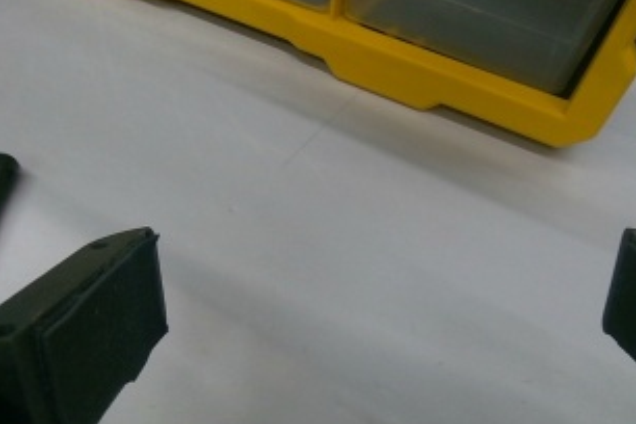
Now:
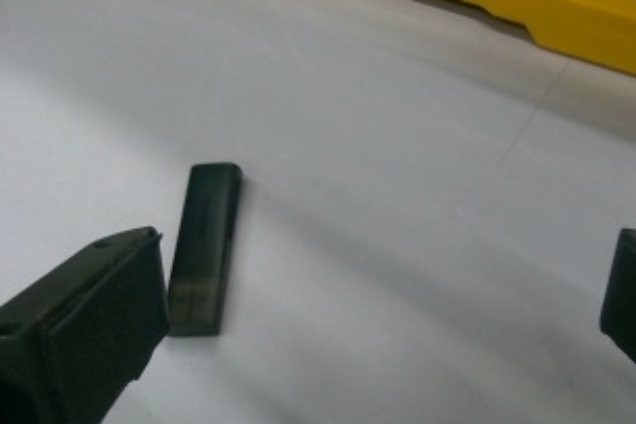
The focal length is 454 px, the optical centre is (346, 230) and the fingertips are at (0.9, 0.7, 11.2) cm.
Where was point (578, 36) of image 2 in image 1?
[364, 70]
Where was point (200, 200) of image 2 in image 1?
out of view
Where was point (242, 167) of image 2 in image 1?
[18, 159]
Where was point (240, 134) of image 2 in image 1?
[29, 130]
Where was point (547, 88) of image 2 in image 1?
[336, 111]
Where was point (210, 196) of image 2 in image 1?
out of view
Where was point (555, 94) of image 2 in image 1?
[342, 116]
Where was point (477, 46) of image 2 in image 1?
[281, 73]
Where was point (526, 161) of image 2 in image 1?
[306, 168]
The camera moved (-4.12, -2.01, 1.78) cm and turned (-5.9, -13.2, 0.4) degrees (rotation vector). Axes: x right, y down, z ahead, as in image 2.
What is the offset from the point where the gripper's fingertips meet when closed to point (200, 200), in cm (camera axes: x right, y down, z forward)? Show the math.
Same point in image 1: out of view, so can't triangulate
Estimated depth: about 15.2 cm
Right of the camera = (x - centre x) * depth / focal length = (200 - 346) * 15.2 / 454 = -4.9 cm
Down from the camera = (y - centre y) * depth / focal length = (200 - 230) * 15.2 / 454 = -1.0 cm
Offset = (right, down, depth) - fingertips = (-4.9, -1.0, 15.2) - (0.9, 0.7, 11.2) = (-5.8, -1.7, 4.0) cm
Would the fingertips close on that exact spot? no
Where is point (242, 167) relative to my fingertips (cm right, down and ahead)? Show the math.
Same point in image 1: (18, 159)
Lens distortion: small
With the camera's turn undone = (18, 159) rotated by (5.9, 13.2, -0.4) degrees = (152, 124)
Parallax in x = 152 - 242 = -90 px
Pixels from centre = 152 - 346 = -194 px
Depth = (focal length * move right - pixels from centre * move ahead) / parallax = (454 * (-4.12) - (-194) * 1.78) / (-90) = (-1870.48 - (-345.32)) / (-90) = -1525.16 / (-90) = 16.9 cm
Right of the camera = (x - centre x) * depth / focal length = (242 - 346) * 16.9 / 454 = -3.9 cm
Down from the camera = (y - centre y) * depth / focal length = (167 - 230) * 16.9 / 454 = -2.3 cm
Offset = (right, down, depth) - fingertips = (-3.9, -2.3, 16.9) - (0.9, 0.7, 11.2) = (-4.8, -3.0, 5.7) cm
Would the fingertips close on that exact spot? no
